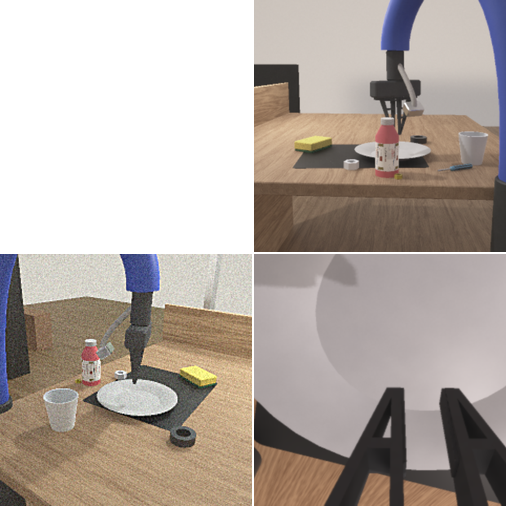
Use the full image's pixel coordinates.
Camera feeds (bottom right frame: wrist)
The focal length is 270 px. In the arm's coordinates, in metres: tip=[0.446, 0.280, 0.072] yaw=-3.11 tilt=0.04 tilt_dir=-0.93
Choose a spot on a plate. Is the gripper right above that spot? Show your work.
Plate: pixel (410, 309)
Where the gripper would land: (415, 320)
Gap right in the picture ≈ -0.004 m
Gap up in the picture ≈ 0.006 m
Picture right, in the arm's axes = (cos(yaw), sin(yaw)) = (cos(-3.11), sin(-3.11)) = (-1.000, -0.032)
Picture up, in the arm's axes = (-sin(yaw), cos(yaw)) = (0.032, -1.000)
Move = gap right × picture right + gap up × picture up = -0.004 × (-1.000, -0.032) + 0.006 × (0.032, -1.000) = (0.004, -0.006) m
New position = tip + move = (0.446, 0.280) + (0.004, -0.006) = (0.450, 0.274) m
Length of the move = √(0.004² + (-0.006)²) = 0.007 m
Lined up (within 0.02 m)? 0.007 < 0.02, so yes
